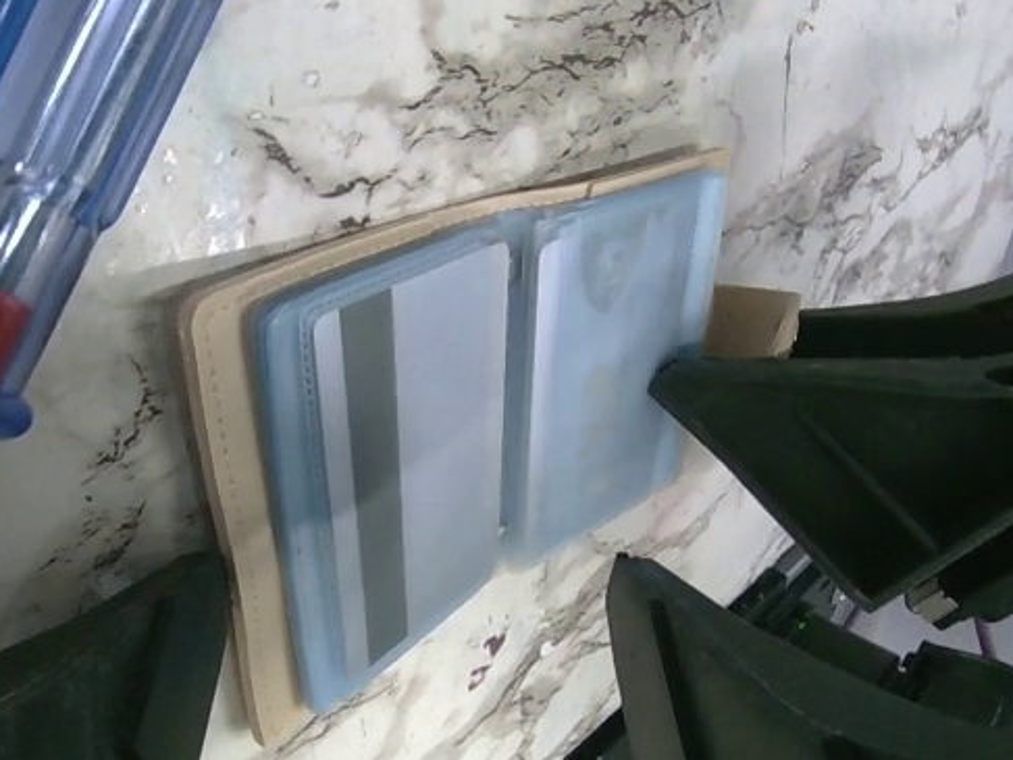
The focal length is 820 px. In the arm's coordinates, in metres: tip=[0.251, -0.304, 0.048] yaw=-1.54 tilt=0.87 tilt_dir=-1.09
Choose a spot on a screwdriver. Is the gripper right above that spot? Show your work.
Screwdriver: at (69, 57)
Spot straight below the gripper: (347, 533)
Error right in the picture: about -0.039 m
Error up in the picture: about 0.086 m
Picture right, in the arm's axes = (cos(yaw), sin(yaw)) = (cos(-1.54), sin(-1.54)) = (0.031, -1.000)
Picture up, in the arm's axes = (-sin(yaw), cos(yaw)) = (1.000, 0.031)
Move = error right * picture right + error up * picture up = -0.039 * (0.031, -1.000) + 0.086 * (1.000, 0.031) = (0.085, 0.042) m
Target = tip + move = (0.251, -0.304) + (0.085, 0.042) = (0.336, -0.262) m
Length of the move = sqrt(0.085^2 + 0.042^2) = 0.095 m
Lined up (within 0.02 m)? 0.095 >= 0.02, so no
